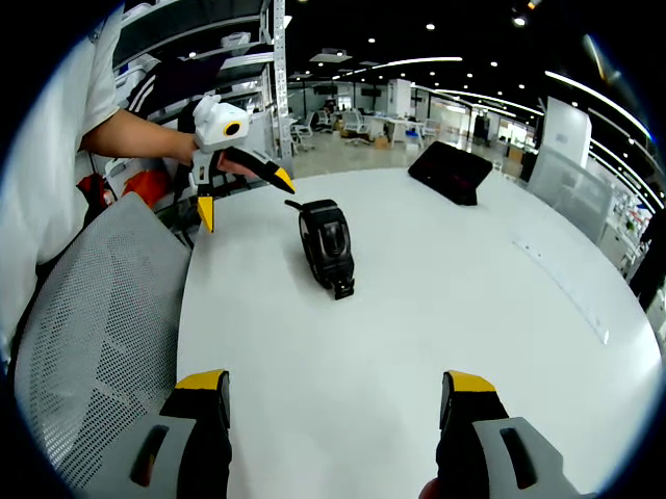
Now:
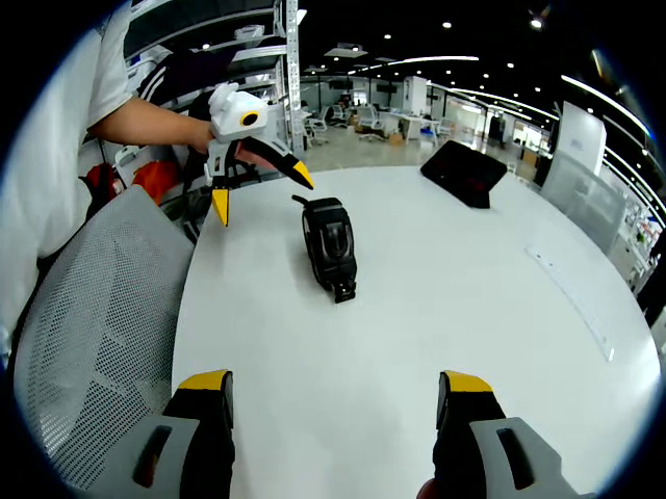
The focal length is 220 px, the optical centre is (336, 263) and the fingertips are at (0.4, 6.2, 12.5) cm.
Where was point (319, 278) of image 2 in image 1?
[318, 276]
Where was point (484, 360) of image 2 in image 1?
[481, 356]
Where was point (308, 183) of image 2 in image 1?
[290, 189]
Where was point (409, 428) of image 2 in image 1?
[410, 428]
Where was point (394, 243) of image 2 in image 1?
[388, 242]
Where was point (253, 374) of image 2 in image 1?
[250, 376]
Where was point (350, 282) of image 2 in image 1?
[348, 279]
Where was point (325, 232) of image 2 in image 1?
[323, 231]
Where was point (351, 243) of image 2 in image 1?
[348, 242]
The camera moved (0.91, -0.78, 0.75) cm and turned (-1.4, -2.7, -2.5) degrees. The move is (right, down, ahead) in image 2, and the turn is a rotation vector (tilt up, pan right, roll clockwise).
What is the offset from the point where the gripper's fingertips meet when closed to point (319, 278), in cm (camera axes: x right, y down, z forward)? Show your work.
In image 1: (318, 276)
Lens distortion: small
Corrected for the turn = (318, 276) rotated by (1.4, 2.7, 2.5) degrees = (328, 270)
Parallax in x = 328 − 319 = 9 px, too small to triangulate
Depth ≈ 24.3 cm
Right of the camera = (x − centre x) × depth ÷ focal length = (319 − 336) × 24.3 ÷ 220 = -1.9 cm
Down from the camera = (y − centre y) × depth ÷ focal length = (278 − 263) × 24.3 ÷ 220 = 1.7 cm
Offset = (right, down, depth) − fingertips = (-1.9, 1.7, 24.3) − (0.4, 6.2, 12.5) = (-2.3, -4.5, 11.8) cm
If I closed now, would that point be between the fingertips? no
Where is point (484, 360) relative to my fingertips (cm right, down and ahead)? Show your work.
In image 1: (481, 356)
Lens distortion: too large to triangulate
Depth ≈ 17.0 cm
Right of the camera ≈ 14.9 cm
Down from the camera ≈ 9.8 cm
Offset = (right, down, depth) − fingertips = (14.9, 9.8, 17.0) − (0.4, 6.2, 12.5) = (14.5, 3.6, 4.5) cm
If I closed now, would that point be between the fingertips? no
